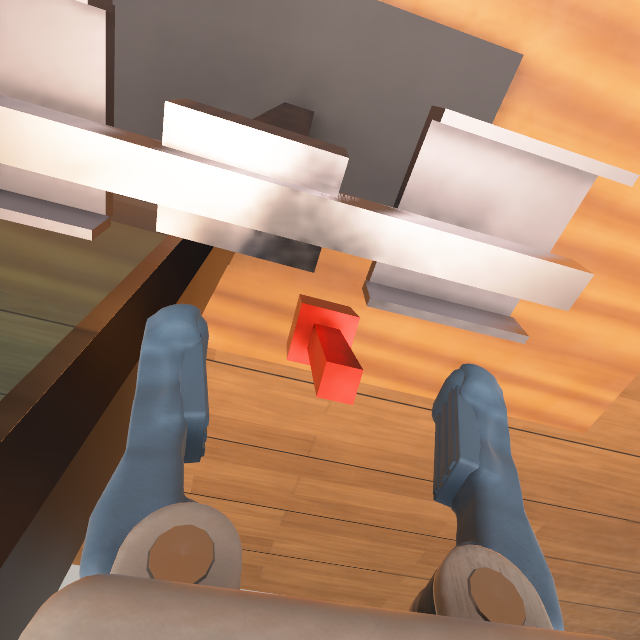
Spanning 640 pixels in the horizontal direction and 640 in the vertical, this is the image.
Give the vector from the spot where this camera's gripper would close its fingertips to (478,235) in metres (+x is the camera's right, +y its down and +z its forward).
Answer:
(0.048, -0.040, 0.001)

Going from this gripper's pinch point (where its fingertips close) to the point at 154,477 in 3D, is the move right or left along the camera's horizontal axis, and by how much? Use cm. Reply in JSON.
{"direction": "left", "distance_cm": 3.1}

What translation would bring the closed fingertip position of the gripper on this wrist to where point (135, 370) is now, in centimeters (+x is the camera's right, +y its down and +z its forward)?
(-7.4, 0.6, 2.9)

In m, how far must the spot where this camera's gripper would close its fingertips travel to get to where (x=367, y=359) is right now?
0.334

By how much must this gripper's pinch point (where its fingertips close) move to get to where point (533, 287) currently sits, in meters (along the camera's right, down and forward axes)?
(0.066, -0.024, 0.003)

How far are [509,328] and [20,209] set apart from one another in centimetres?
19.6

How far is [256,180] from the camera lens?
106 millimetres

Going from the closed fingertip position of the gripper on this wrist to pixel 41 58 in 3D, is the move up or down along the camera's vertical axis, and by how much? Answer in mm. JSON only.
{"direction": "up", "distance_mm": 98}

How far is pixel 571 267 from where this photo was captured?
123mm

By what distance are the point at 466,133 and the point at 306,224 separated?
0.075 meters

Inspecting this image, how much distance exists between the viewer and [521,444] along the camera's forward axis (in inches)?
67.22

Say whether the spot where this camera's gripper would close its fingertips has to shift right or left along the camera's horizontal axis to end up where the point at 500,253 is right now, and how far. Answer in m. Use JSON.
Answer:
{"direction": "right", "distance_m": 0.053}

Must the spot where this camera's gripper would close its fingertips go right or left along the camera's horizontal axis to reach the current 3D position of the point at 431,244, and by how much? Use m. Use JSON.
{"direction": "right", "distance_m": 0.031}

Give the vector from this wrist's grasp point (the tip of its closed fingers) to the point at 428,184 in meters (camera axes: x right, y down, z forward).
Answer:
(0.040, -0.065, 0.028)

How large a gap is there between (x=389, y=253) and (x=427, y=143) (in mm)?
54

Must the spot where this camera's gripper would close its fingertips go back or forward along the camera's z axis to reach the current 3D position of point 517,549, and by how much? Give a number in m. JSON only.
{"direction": "back", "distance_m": 0.049}

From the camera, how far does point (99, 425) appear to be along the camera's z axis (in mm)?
127

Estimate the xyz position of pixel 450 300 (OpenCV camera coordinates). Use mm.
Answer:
(59, -9, 178)

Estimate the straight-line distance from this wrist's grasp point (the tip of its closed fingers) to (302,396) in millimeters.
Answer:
1481

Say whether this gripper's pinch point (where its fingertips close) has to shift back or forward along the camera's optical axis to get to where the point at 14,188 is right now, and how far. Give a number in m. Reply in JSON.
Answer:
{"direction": "forward", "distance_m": 0.025}
